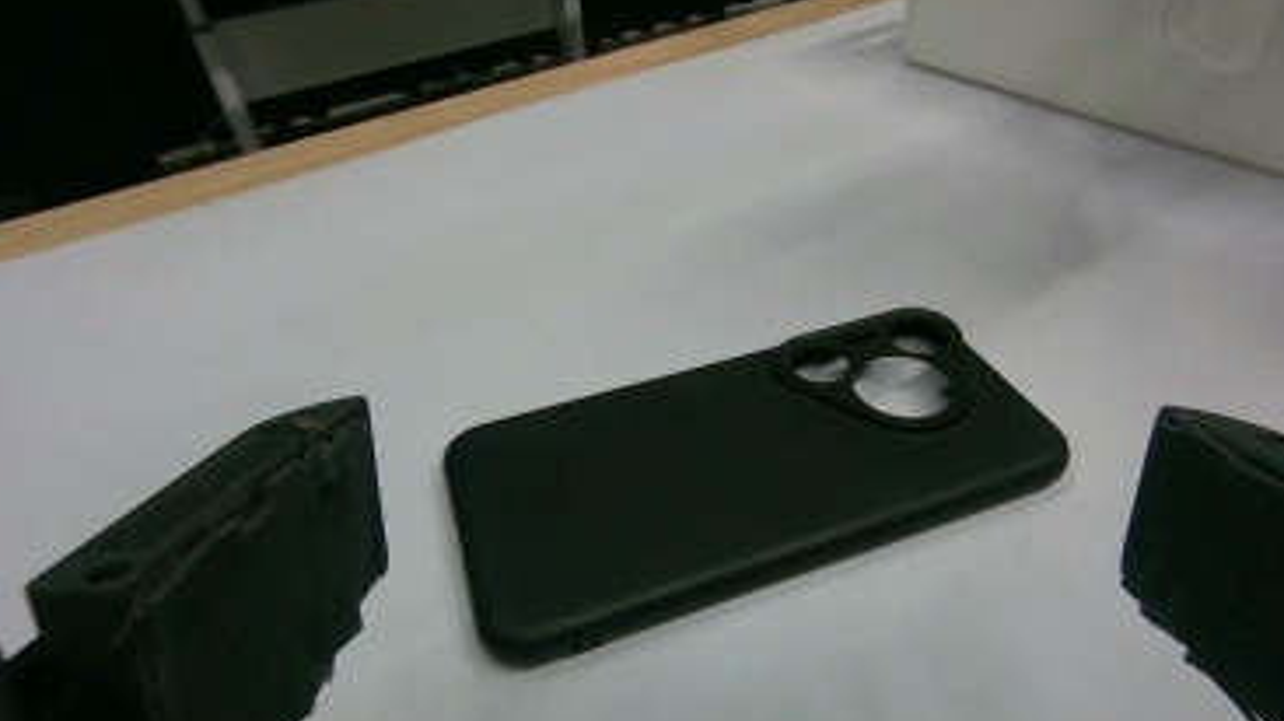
The black phone case seen at (659,495): how long, in inches? Digits only. Answer: 6
How far off is the white bin seen at (1261,71) from whoever took this picture, in inches? Digits only. Answer: 13
Depth of the black phone case seen at (659,495) from the viewer, in inches? Digits only. Answer: 8
